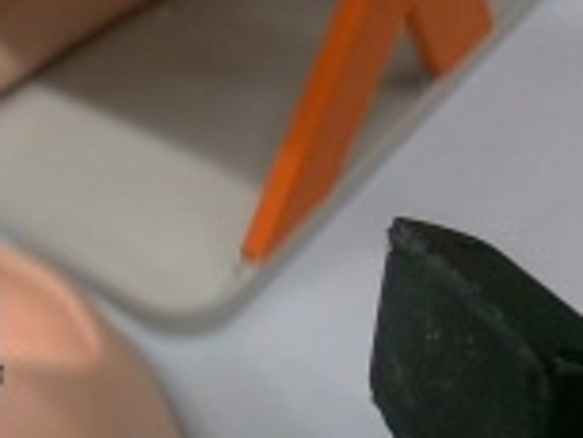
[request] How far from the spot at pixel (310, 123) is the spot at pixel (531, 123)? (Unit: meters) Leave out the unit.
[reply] 0.107
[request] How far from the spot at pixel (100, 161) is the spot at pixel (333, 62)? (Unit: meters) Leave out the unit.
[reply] 0.100
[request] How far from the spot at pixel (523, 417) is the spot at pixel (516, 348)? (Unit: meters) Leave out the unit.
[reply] 0.006
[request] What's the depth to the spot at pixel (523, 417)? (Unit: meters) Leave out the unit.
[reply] 0.077
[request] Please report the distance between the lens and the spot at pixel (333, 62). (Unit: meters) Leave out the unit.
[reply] 0.228
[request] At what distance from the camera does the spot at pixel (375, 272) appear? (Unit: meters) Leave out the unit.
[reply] 0.259
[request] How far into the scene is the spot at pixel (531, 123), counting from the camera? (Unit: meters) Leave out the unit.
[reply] 0.308
